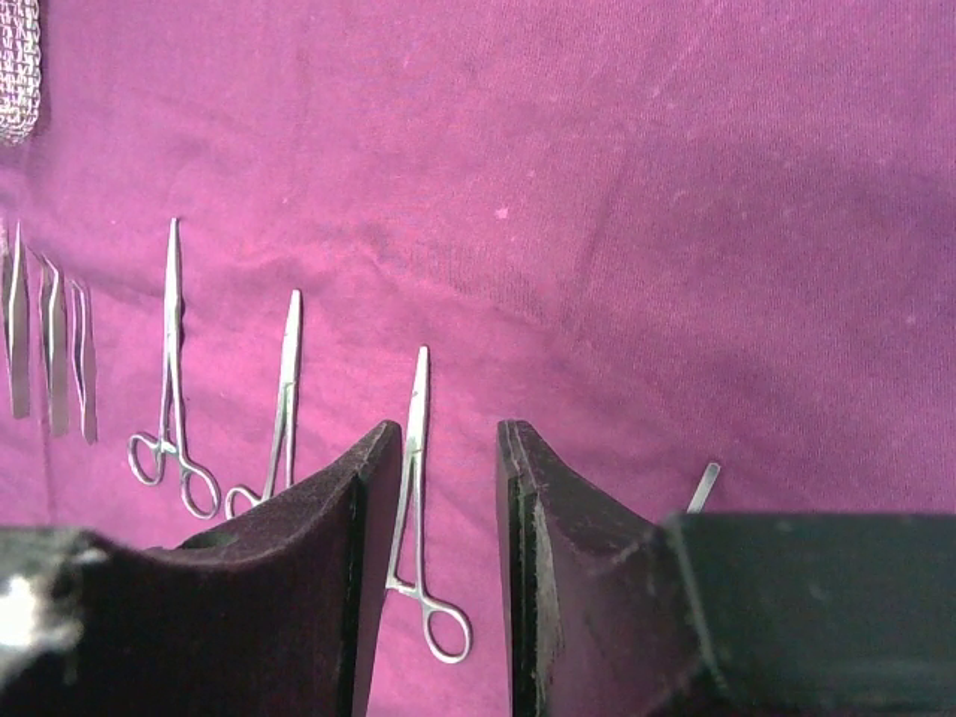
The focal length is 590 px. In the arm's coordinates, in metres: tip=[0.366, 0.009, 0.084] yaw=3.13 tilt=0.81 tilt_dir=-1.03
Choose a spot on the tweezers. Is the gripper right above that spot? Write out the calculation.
Tweezers: pixel (15, 262)
Where the gripper would land: (542, 377)
Error right in the image ≈ -0.330 m
Error up in the image ≈ 0.032 m
Image right, in the arm's axes = (cos(yaw), sin(yaw)) = (cos(3.13), sin(3.13)) = (-1.000, 0.012)
Image up, in the arm's axes = (-sin(yaw), cos(yaw)) = (-0.012, -1.000)
Move = error right · image right + error up · image up = -0.330 · (-1.000, 0.012) + 0.032 · (-0.012, -1.000) = (0.330, -0.036) m
New position = tip + move = (0.366, 0.009) + (0.330, -0.036) = (0.696, -0.027) m
Distance to move = √(0.330² + (-0.036)²) = 0.332 m
Lined up (within 0.02 m)? 0.332 ≥ 0.02, so no
